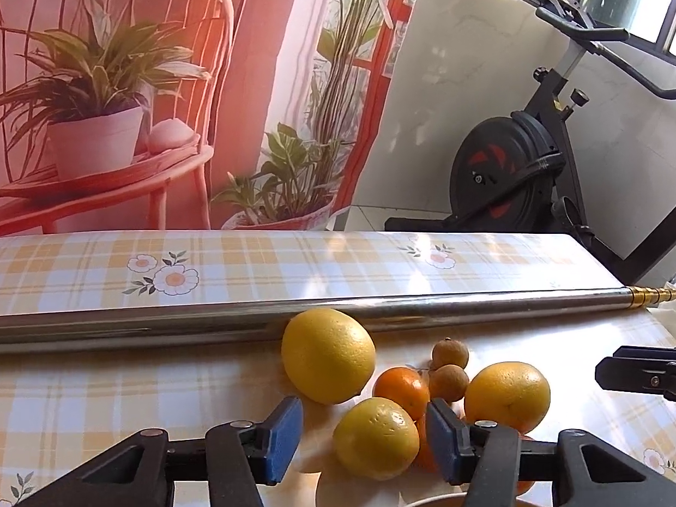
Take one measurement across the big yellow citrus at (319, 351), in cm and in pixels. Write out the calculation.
Real size ≈ 5.9 cm
Opposite edges: (286, 327), (366, 384)
Apparent size = √((366 − 286)² + (384 − 327)²) = 98 px
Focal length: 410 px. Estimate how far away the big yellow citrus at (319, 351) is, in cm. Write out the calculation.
Distance from the camera = focal length × real size / apparent size = 410 × 5.9 / 98 = 24.7 cm
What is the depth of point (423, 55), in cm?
118.6
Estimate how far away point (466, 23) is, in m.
1.135
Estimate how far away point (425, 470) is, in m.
0.236
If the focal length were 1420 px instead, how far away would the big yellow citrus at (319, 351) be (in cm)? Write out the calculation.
Distance from the camera = focal length × real size / apparent size = 1420 × 5.9 / 98 = 85.5 cm
